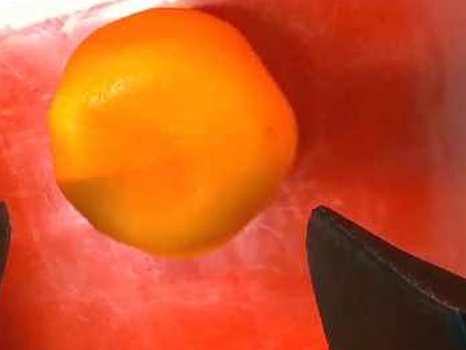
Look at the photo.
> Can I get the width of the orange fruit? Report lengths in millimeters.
68 millimetres.
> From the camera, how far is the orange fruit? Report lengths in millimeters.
138 millimetres.
